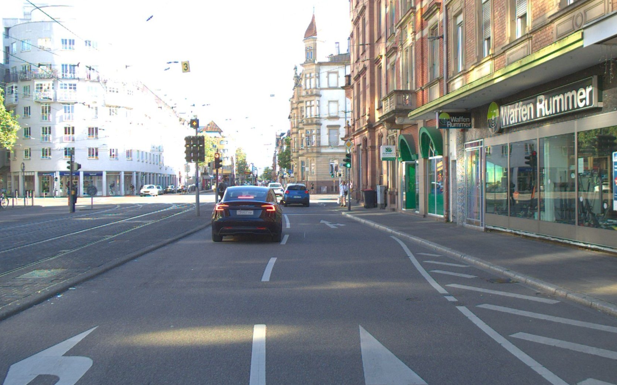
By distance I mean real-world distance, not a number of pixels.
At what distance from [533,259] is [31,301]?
888cm

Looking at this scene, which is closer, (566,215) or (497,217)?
(566,215)

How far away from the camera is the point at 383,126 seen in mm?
34051

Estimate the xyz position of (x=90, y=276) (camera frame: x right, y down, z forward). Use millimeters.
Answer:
(-3480, 1284, 9629)

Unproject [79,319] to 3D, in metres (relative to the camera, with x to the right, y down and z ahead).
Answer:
(-2.55, 1.35, 6.73)

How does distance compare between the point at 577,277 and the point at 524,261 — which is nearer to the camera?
the point at 577,277

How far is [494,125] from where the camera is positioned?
54.1ft

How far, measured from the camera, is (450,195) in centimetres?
2208

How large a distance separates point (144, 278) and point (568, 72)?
375 inches

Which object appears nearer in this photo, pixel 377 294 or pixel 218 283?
pixel 377 294

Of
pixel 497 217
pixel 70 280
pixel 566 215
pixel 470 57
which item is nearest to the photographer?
pixel 70 280

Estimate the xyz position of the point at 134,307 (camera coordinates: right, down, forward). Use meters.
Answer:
(-2.18, 1.37, 7.55)

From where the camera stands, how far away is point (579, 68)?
12.3 metres

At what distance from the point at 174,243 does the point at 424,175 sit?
12.9 m

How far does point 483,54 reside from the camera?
744 inches

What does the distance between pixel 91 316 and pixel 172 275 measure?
3.19 meters

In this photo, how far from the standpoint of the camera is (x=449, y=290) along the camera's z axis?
8680mm

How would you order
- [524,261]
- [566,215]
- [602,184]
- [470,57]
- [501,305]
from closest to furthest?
[501,305] < [524,261] < [602,184] < [566,215] < [470,57]

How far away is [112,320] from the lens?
6648mm

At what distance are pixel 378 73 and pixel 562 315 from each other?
29.4 m

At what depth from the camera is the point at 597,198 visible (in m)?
13.4

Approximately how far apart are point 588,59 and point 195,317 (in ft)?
29.1

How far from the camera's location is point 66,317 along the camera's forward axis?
6.91 m
